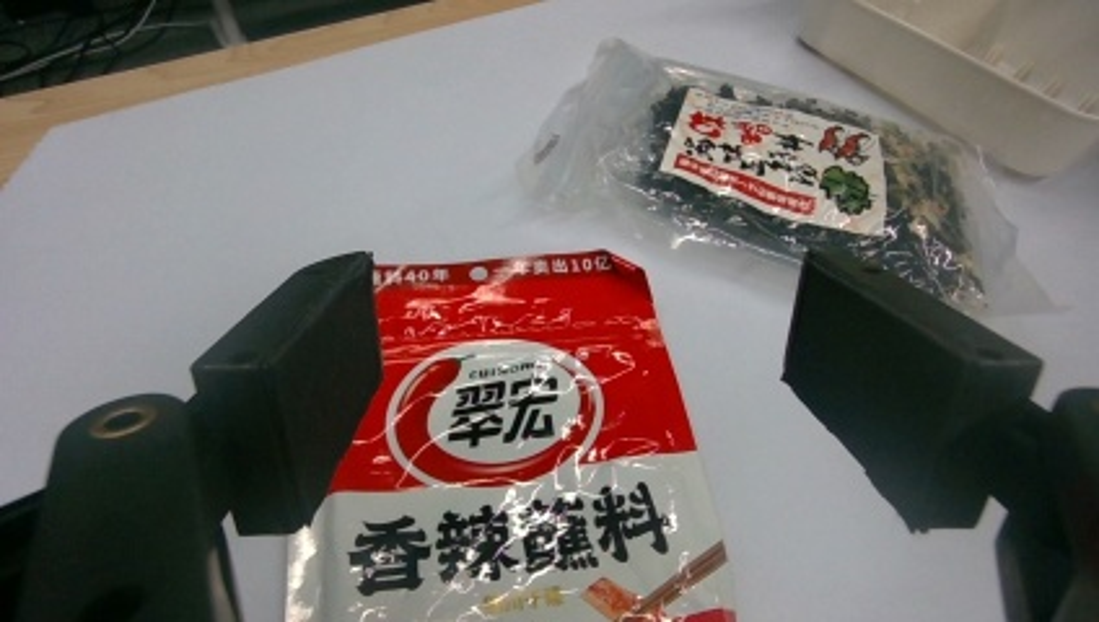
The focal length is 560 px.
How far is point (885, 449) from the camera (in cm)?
8.3
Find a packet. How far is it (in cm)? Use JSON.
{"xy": [760, 169], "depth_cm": 31.3}
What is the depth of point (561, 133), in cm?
34.5
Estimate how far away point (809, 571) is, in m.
0.21
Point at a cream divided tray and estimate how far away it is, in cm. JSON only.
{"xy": [986, 89], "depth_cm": 35.5}
